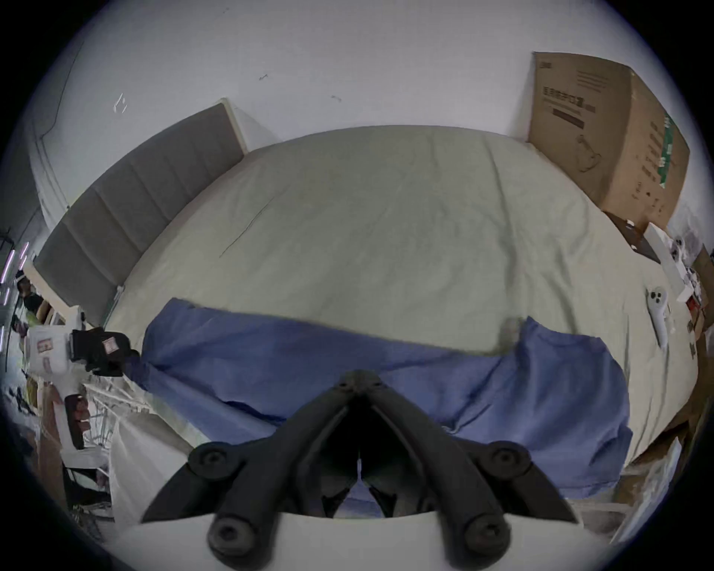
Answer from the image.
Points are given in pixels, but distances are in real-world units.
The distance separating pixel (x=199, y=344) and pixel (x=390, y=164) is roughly 547 millimetres.
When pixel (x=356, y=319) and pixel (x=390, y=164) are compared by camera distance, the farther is pixel (x=390, y=164).
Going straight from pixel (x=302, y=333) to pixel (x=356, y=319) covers 64 millimetres.
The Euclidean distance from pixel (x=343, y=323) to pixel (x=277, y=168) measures 614 millimetres.
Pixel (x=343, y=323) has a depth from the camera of 233 millimetres.
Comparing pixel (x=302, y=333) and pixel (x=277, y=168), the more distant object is pixel (x=277, y=168).
